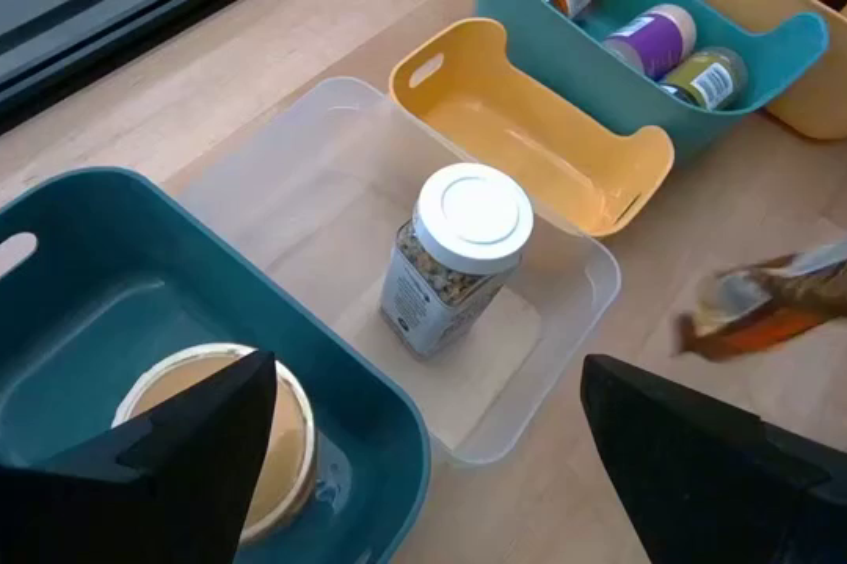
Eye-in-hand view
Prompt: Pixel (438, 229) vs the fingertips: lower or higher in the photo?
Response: Pixel (438, 229) is higher in the photo.

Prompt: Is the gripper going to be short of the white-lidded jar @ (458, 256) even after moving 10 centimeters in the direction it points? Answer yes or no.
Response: no

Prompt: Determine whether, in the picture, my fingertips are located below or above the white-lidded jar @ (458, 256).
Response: The fingertips appear below the white-lidded jar @ (458, 256) in the picture.

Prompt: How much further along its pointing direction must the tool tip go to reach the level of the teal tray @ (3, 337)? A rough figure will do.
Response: Around 5 inches forward.

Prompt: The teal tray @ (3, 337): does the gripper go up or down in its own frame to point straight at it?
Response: It's down in the gripper's frame.

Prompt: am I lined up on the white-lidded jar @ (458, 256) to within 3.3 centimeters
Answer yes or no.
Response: yes

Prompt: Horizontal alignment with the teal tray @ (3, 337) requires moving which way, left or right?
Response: Left!

